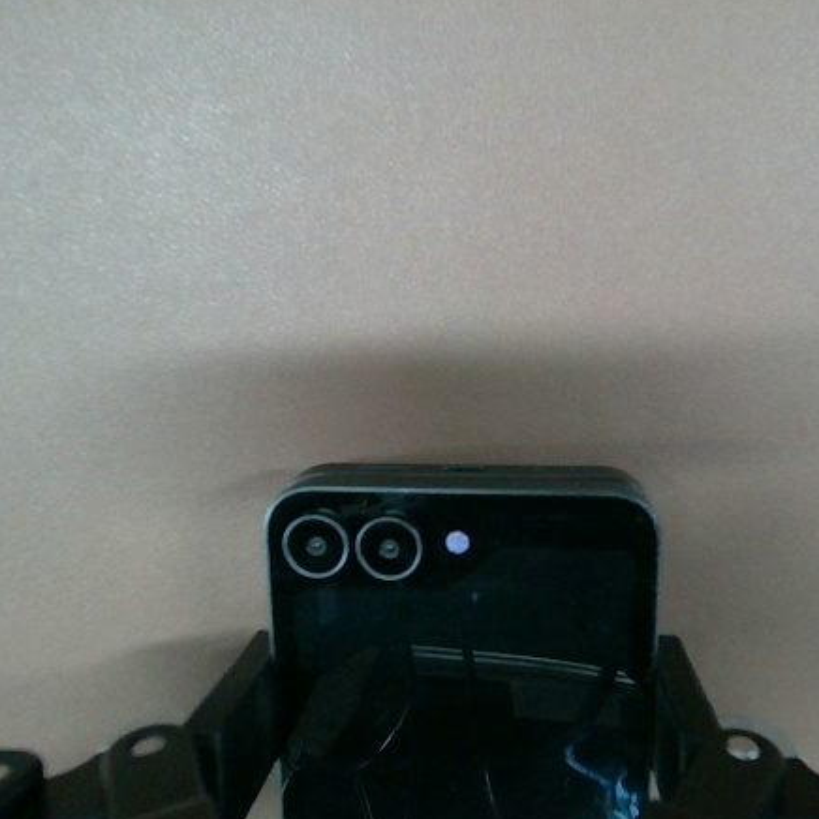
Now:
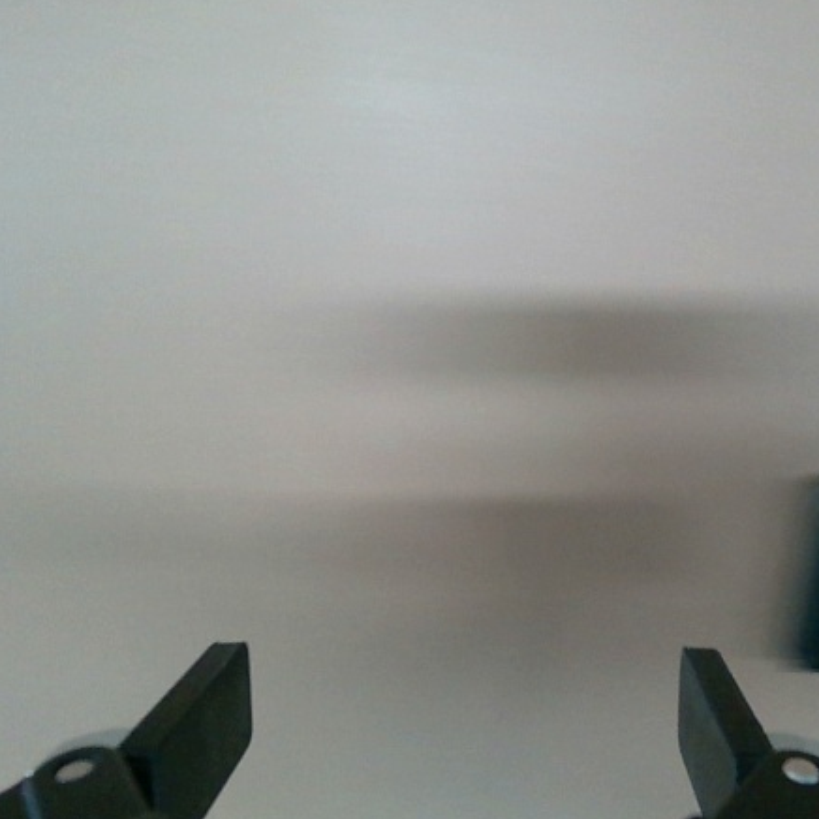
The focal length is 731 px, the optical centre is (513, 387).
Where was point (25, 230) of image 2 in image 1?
out of view
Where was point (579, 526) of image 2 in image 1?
out of view
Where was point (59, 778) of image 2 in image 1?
on the gripper
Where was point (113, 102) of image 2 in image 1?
out of view
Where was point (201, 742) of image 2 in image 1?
on the gripper
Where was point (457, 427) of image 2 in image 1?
out of view
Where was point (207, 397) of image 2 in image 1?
out of view
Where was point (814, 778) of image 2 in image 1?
on the gripper
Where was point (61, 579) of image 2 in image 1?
out of view
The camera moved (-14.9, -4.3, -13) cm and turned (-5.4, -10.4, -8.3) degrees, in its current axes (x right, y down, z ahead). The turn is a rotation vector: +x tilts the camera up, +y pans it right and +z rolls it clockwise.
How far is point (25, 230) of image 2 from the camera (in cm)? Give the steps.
In image 1: out of view, so can't triangulate
Depth by eye ≈ 28.1 cm
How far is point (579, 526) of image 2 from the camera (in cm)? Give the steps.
In image 1: out of view, so can't triangulate
Depth by eye ≈ 30.1 cm
